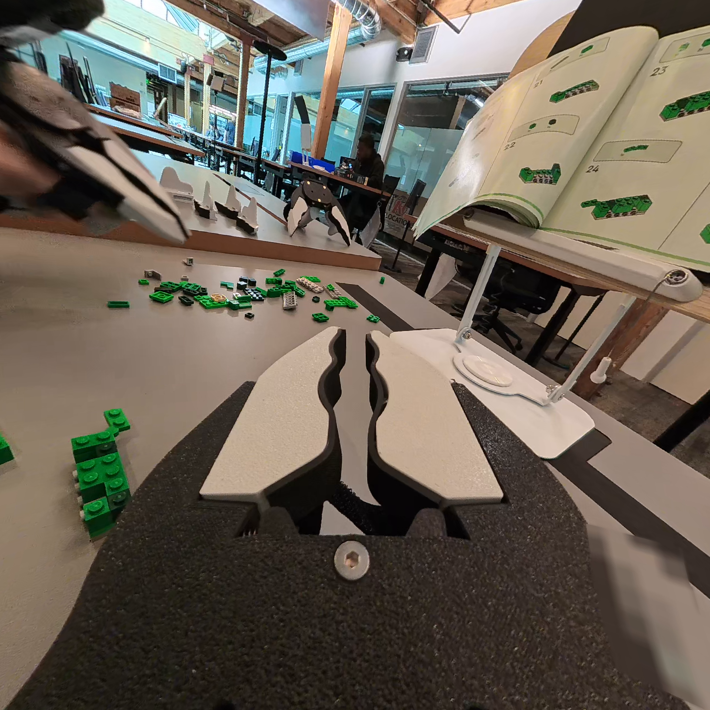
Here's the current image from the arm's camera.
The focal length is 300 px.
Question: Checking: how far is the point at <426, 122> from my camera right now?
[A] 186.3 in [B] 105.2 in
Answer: A

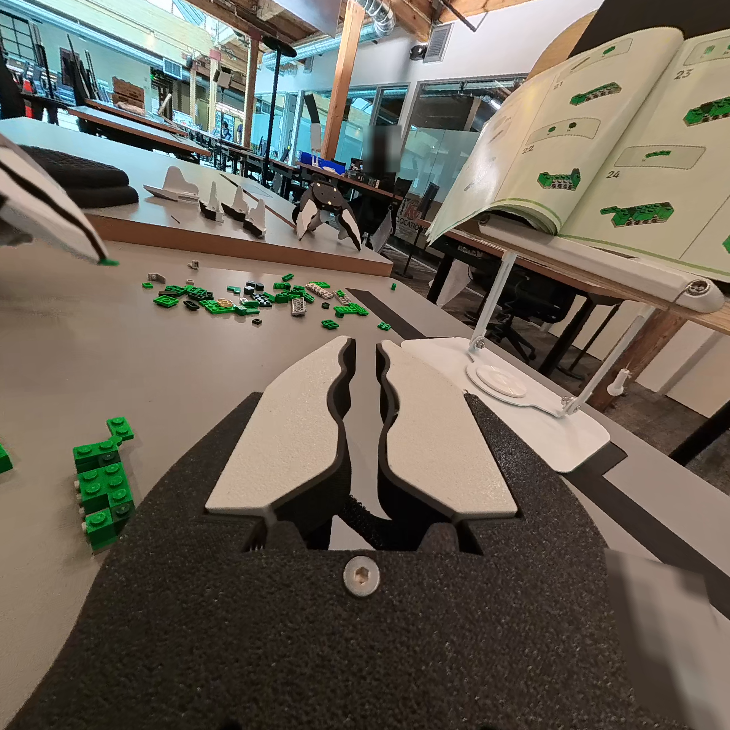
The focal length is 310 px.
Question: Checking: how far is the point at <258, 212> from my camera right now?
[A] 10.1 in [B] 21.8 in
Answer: B

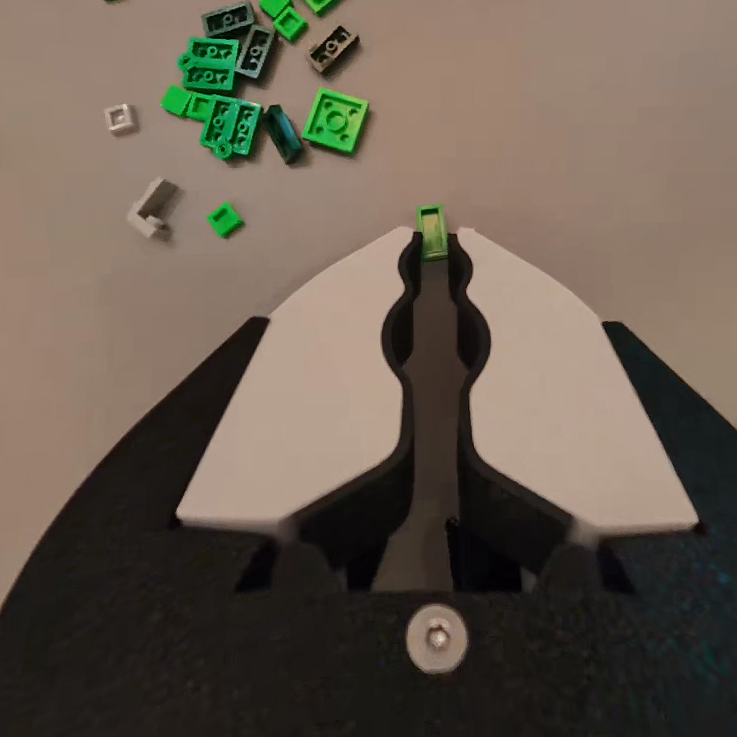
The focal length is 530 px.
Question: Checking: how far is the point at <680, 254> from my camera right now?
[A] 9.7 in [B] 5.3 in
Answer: B

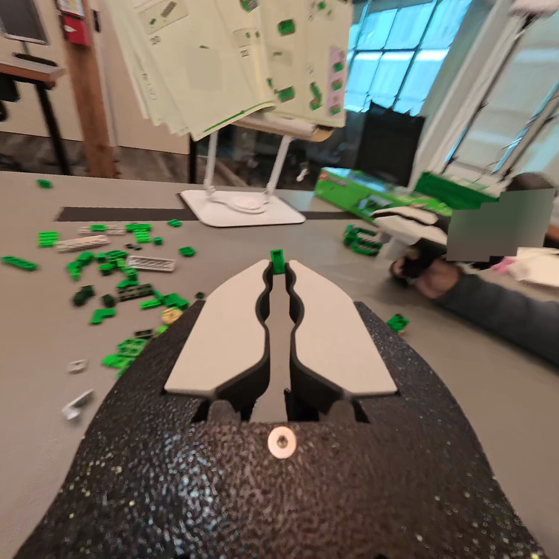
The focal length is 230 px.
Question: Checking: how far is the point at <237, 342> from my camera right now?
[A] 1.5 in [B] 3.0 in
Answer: B

